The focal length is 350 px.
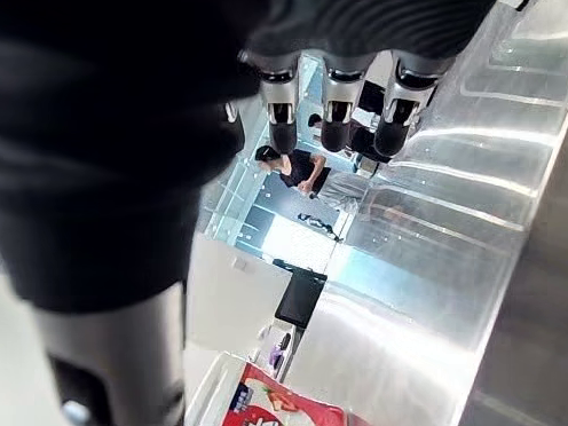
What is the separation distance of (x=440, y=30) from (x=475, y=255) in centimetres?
11.0

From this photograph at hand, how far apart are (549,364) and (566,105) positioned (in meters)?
0.10

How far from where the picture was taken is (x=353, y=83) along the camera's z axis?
156mm

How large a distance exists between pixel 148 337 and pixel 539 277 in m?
0.13

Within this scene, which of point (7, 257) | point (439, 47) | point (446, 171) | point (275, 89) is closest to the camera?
point (7, 257)

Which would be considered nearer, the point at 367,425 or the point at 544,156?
the point at 544,156

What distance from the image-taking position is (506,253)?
13.4 centimetres

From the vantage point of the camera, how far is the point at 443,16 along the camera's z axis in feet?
0.26

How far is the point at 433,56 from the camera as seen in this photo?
0.10m

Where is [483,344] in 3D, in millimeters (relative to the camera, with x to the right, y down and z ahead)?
(71, 46, 123)

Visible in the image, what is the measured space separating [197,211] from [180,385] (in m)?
0.05

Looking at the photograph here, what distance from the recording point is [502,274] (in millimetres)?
130

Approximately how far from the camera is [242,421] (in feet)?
0.67

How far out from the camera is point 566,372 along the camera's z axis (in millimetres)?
112

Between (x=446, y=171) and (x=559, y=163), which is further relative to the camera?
(x=446, y=171)

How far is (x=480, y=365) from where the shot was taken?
11.8 cm

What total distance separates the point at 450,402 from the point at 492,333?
0.03 meters

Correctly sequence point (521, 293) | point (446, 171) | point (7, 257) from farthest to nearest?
point (446, 171) > point (521, 293) > point (7, 257)

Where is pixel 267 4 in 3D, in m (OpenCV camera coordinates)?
(-0.003, -0.035, 0.058)

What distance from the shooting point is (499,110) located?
21.6cm

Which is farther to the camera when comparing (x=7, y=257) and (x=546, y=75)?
(x=546, y=75)

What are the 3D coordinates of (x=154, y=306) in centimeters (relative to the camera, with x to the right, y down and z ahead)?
(-2.6, 1.8, 6.8)
